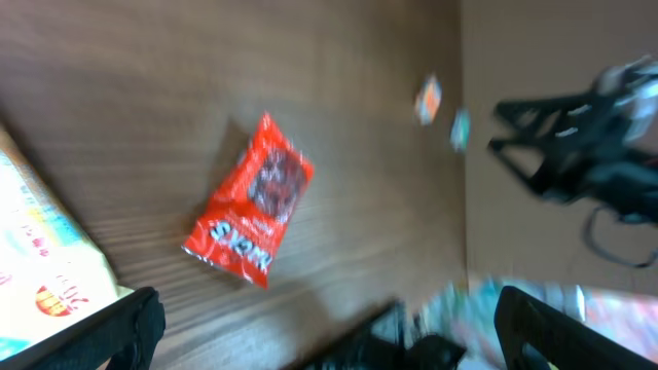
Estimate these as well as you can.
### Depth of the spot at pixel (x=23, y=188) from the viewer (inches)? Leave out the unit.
8.4

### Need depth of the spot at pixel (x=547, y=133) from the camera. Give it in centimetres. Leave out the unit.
28.8

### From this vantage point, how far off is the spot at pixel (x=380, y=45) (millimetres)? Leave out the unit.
582

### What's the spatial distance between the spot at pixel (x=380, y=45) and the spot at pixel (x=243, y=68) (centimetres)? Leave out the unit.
30.3

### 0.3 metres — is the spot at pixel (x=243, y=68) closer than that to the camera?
No.

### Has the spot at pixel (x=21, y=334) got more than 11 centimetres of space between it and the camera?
Yes.

